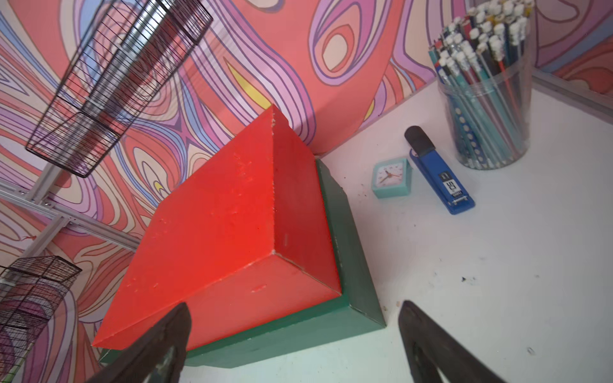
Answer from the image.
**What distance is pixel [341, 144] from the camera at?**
605 millimetres

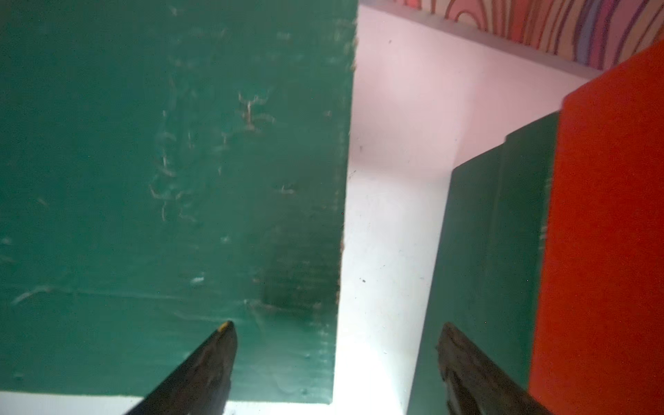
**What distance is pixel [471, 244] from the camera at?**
190 millimetres

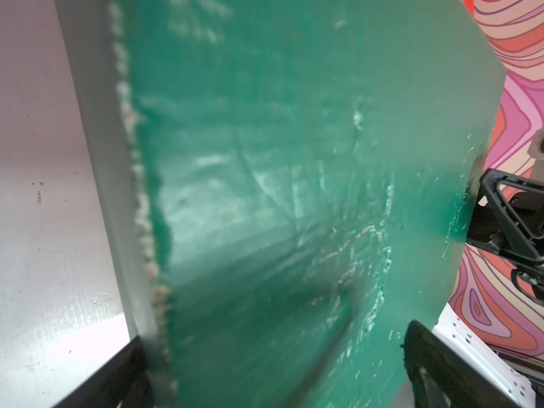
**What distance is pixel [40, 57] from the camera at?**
214 millimetres

